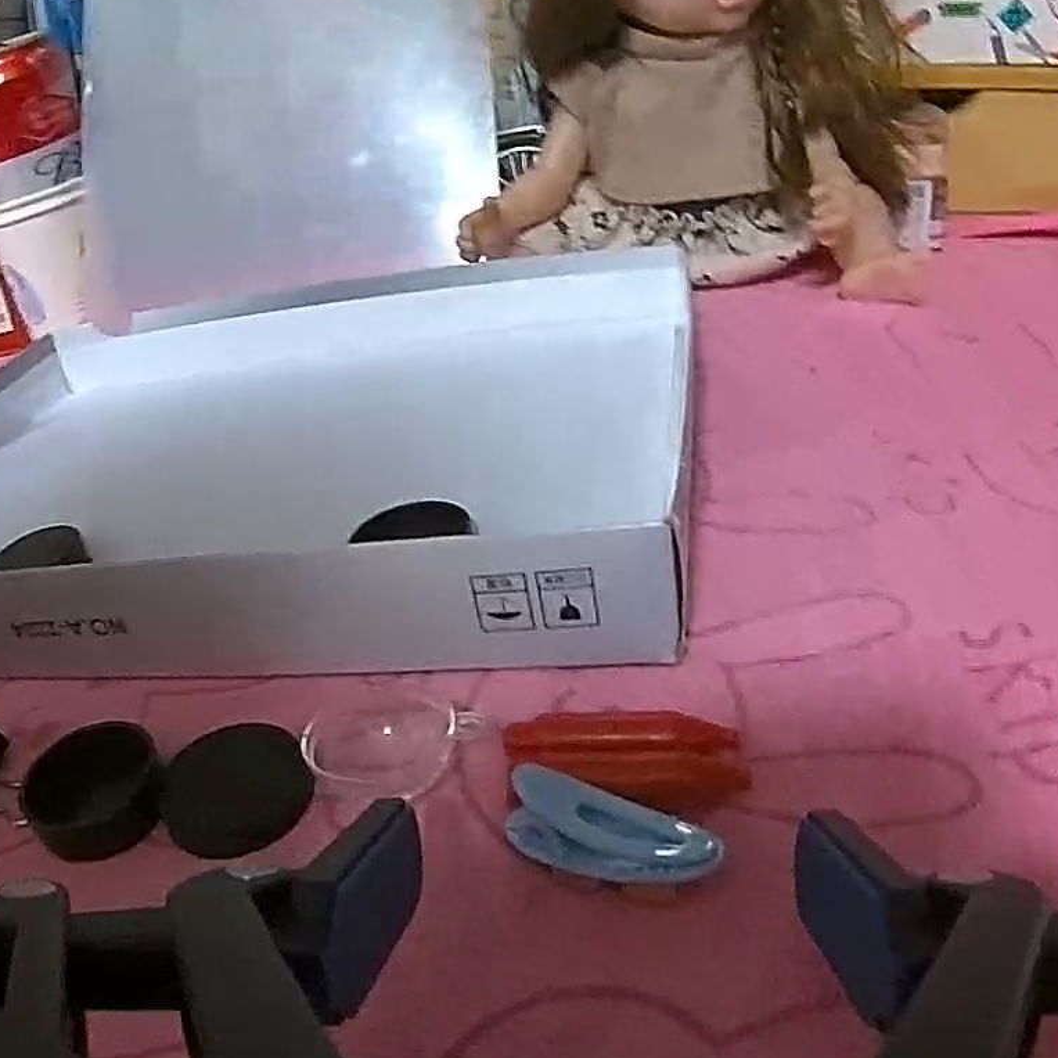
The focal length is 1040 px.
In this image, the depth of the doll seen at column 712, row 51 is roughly 42.1 cm.
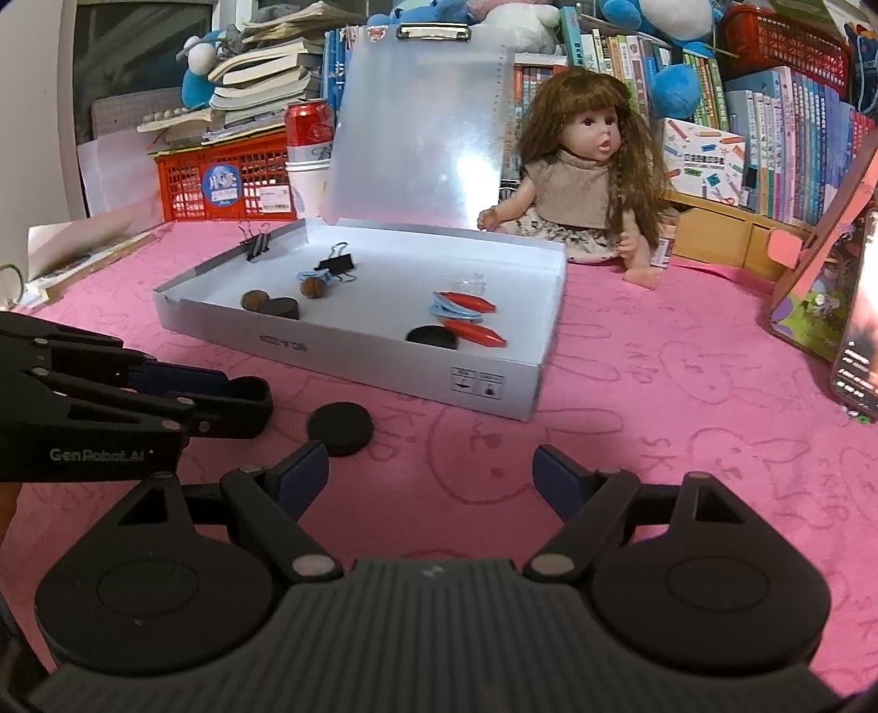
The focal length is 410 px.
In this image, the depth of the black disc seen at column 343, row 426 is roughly 19.6 cm.
